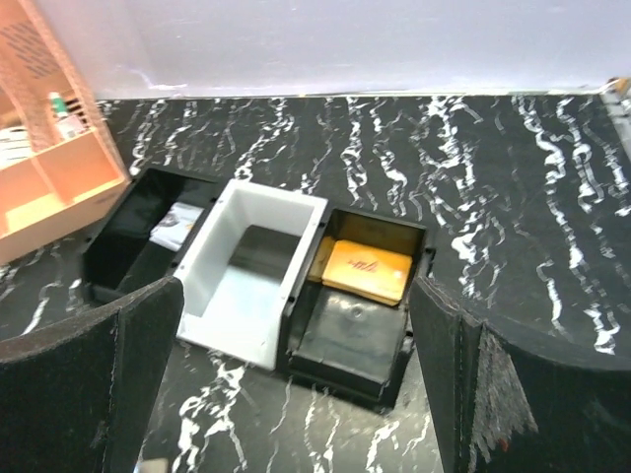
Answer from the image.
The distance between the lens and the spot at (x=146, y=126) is 64.7 centimeters.
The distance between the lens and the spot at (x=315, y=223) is 41.0 centimeters.
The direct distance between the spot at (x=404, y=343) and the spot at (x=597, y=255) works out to 28.3 centimeters.
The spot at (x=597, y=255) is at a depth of 44.8 centimeters.
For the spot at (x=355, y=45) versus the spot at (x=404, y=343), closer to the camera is the spot at (x=404, y=343).
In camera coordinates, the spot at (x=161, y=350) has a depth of 12.6 centimeters.
